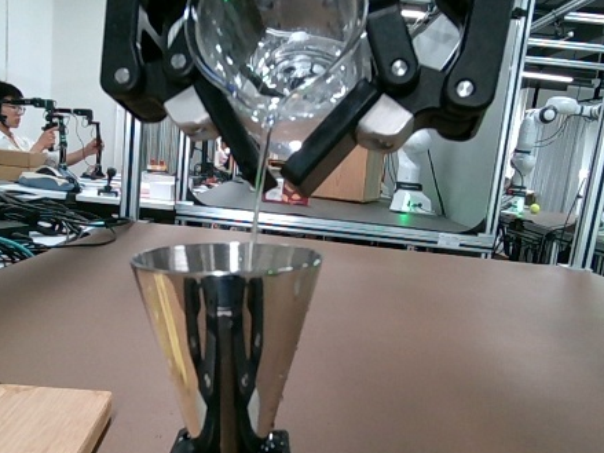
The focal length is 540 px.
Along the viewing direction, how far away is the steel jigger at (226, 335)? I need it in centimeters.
10.6
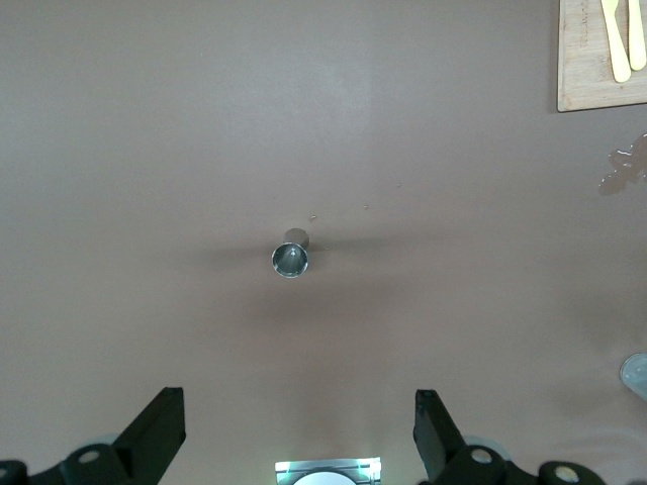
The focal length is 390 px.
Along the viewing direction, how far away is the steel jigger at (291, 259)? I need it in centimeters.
57.1
